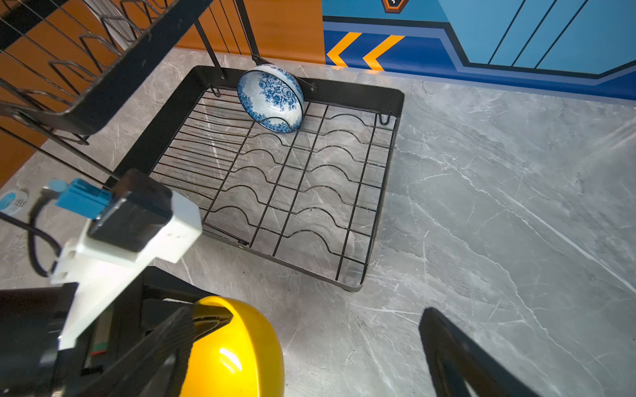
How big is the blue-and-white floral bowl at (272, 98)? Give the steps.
Real size ≈ 11.6 cm
Edges: (240, 78), (303, 116)
Size in pixels = sqrt((303 - 240)^2 + (116 - 78)^2) = 74 px
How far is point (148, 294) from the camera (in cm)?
16.5
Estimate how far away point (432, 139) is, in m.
0.381
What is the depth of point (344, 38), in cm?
46.8
